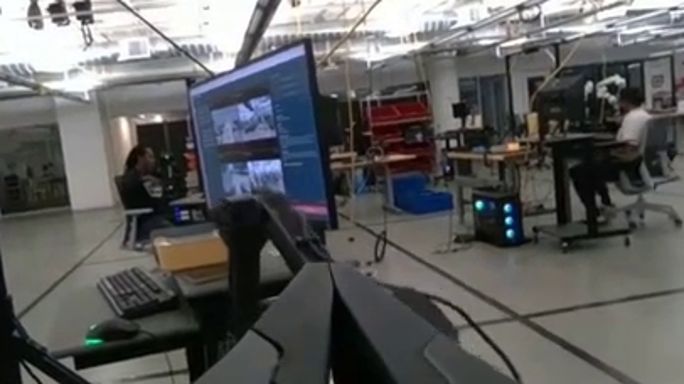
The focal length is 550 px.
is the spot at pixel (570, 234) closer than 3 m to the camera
no
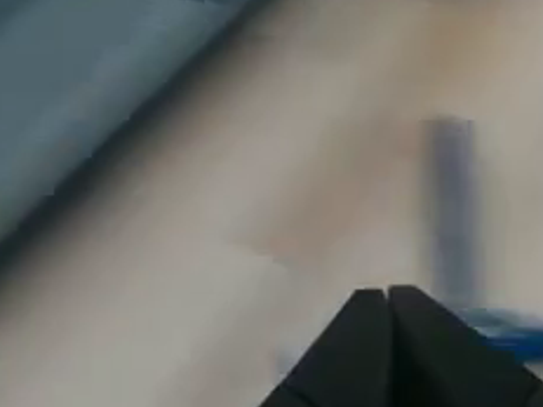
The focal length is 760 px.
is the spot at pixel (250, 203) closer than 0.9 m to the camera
yes
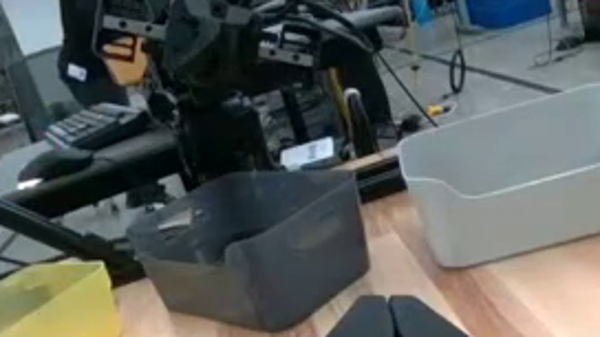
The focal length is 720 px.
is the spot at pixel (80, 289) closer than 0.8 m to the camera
yes
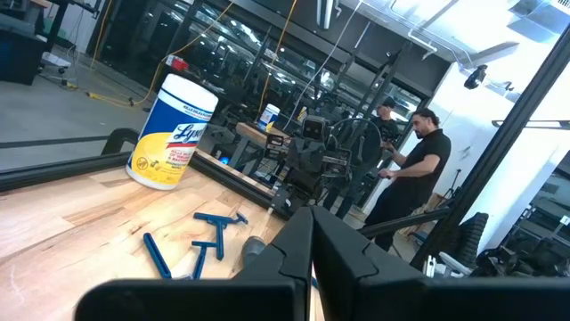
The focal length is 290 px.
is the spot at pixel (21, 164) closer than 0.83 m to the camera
no
